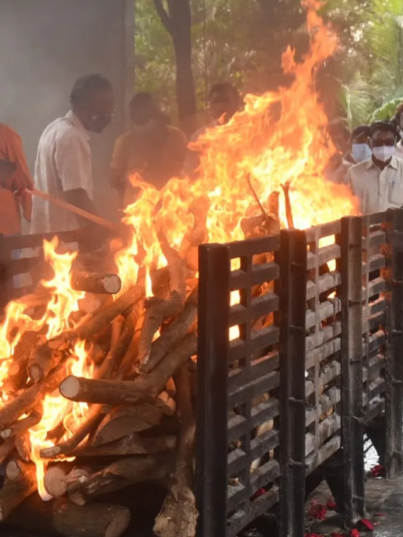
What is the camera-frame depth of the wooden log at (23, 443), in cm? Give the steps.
Edges: (24, 430), (28, 462)
Real span across the view: about 11.5 cm
Span in pixels = sqrt((28 - 24)^2 + (462 - 430)^2) = 32 px
Focal length: about 990 px
Distance = focal length * real span / span in pixels = 990 * 11.5 / 32 = 355.8 cm
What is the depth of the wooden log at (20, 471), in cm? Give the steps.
Edges: (4, 469), (34, 469)
Real span across the view: about 10.7 cm
Span in pixels = 34 - 4 = 30 px
Distance = focal length * real span / span in pixels = 990 * 10.7 / 30 = 353.1 cm
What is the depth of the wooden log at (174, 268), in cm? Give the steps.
Edges: (160, 228), (174, 300)
Real span across the view: about 29.5 cm
Span in pixels = sqrt((174 - 160)^2 + (300 - 228)^2) = 73 px
Distance = focal length * real span / span in pixels = 990 * 29.5 / 73 = 400.1 cm
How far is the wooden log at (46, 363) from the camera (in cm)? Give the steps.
Edges: (63, 342), (29, 379)
Real span across the view: about 18.7 cm
Span in pixels = sqrt((63 - 29)^2 + (379 - 342)^2) = 50 px
Distance = focal length * real span / span in pixels = 990 * 18.7 / 50 = 370.3 cm
